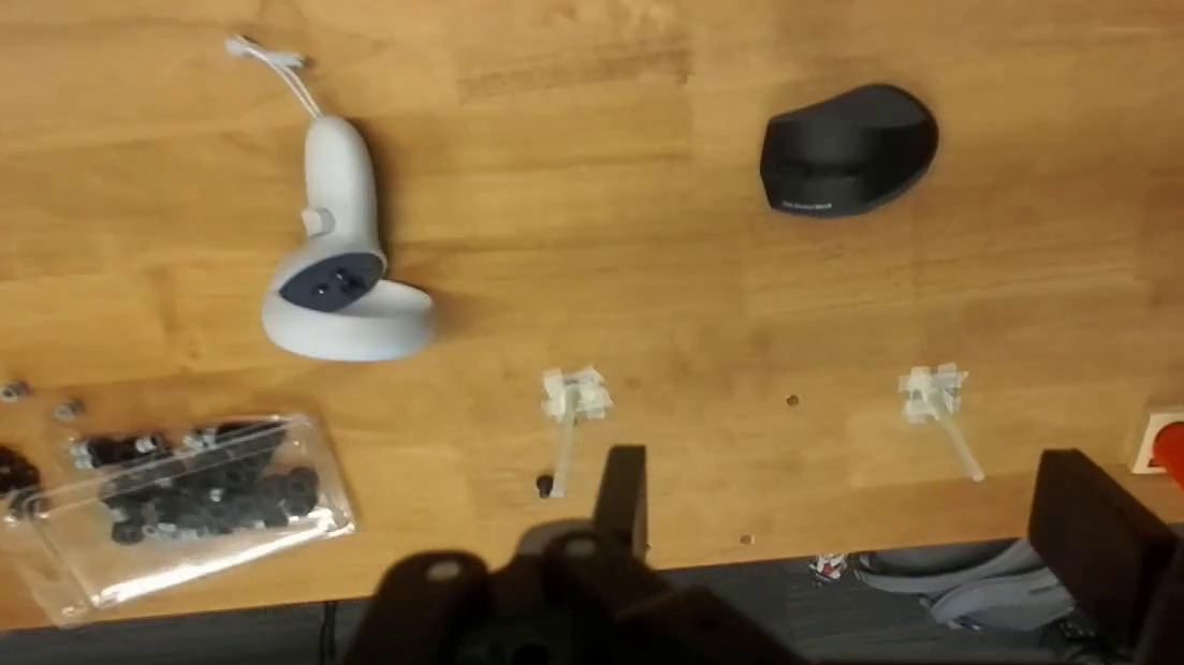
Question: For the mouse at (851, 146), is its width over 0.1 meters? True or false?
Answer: False

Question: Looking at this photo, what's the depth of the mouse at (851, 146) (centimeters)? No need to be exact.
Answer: Approximately 44 centimeters

